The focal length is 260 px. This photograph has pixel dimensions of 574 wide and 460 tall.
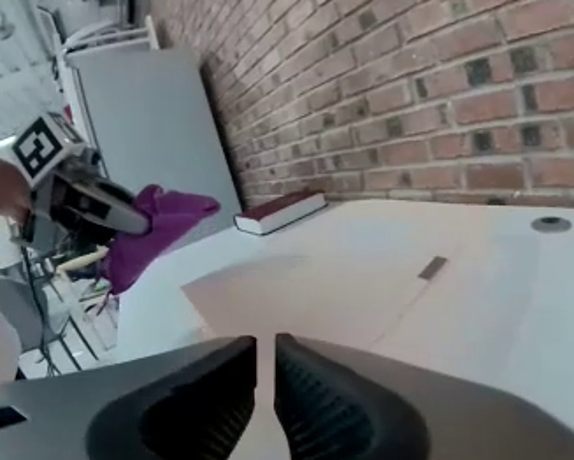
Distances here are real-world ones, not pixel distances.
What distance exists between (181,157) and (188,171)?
0.067 metres

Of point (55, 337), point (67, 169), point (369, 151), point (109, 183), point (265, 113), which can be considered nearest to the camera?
point (67, 169)

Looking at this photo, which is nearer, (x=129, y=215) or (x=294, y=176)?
(x=129, y=215)

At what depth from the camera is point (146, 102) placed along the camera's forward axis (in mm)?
924

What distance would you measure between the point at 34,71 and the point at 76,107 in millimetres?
2935

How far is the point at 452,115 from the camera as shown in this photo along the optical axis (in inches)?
17.09

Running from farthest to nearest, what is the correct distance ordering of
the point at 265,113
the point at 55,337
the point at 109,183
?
the point at 55,337 > the point at 265,113 > the point at 109,183

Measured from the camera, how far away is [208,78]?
1.130 meters

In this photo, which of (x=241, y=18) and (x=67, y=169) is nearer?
(x=67, y=169)

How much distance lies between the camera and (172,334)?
1.131 feet

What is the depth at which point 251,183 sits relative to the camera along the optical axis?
1.187m

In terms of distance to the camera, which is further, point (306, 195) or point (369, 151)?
point (306, 195)

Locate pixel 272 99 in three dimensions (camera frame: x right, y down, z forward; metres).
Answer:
(-0.042, -0.437, 0.825)

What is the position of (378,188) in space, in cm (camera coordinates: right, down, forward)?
(22.9, -10.0, 65.1)

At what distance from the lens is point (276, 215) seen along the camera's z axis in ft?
2.194

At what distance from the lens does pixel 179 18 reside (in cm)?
111.9

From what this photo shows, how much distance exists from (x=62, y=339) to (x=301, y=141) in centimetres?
149.1

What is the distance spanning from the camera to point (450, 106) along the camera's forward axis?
42.9 cm

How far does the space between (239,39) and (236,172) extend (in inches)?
24.51

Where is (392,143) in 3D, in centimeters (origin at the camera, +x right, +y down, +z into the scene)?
(23.9, -19.0, 56.3)

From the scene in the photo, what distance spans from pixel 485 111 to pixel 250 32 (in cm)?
77.0

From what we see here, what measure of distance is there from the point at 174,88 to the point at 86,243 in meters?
0.949

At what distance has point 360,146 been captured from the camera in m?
0.638
